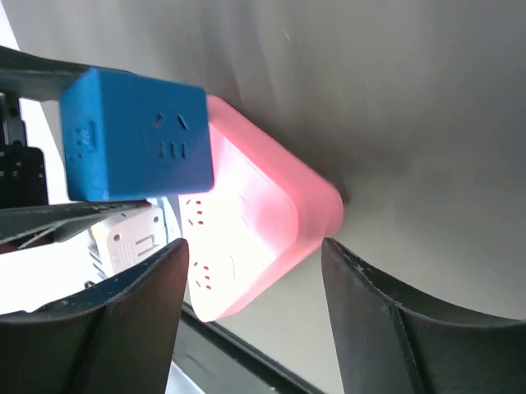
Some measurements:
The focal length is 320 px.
The sideways correction needed to align the end effector with the blue cube is 0.06 metres left.
The along-axis distance from the fingertips to the pink power strip works out to 0.01 metres.
